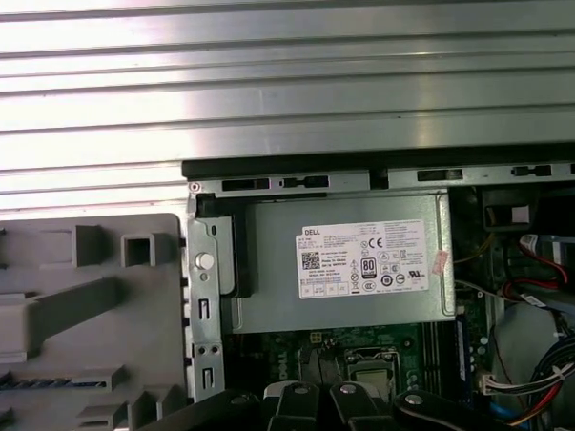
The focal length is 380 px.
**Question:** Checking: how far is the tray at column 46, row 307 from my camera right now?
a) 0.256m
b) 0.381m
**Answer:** a

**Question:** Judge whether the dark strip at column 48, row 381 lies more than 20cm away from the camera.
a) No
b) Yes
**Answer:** b

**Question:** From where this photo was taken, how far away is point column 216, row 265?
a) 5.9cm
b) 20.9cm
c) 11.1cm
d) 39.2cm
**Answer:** b

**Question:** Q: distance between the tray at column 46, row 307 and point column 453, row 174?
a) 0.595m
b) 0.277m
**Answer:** b

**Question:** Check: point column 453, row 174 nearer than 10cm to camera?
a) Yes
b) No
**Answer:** b

